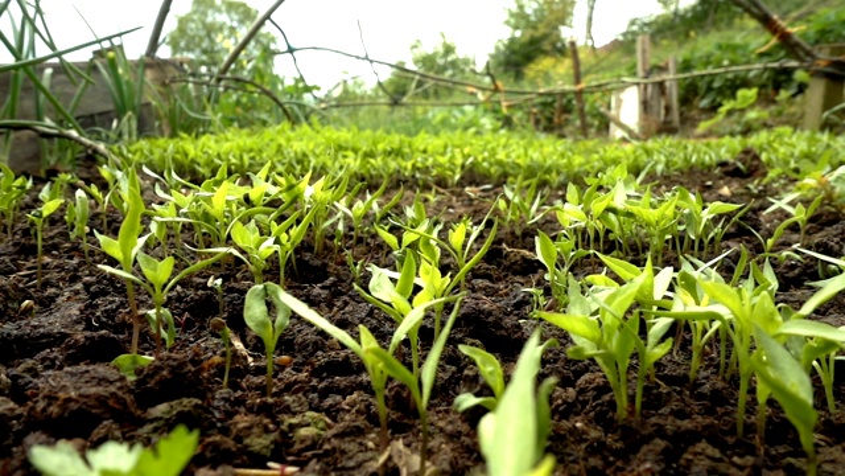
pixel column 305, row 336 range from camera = 115.9 cm
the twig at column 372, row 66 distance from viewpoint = 281.9 cm
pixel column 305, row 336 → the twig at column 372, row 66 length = 176.8 cm
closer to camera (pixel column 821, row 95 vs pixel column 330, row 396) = Pixel column 330, row 396
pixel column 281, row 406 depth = 105.0 cm
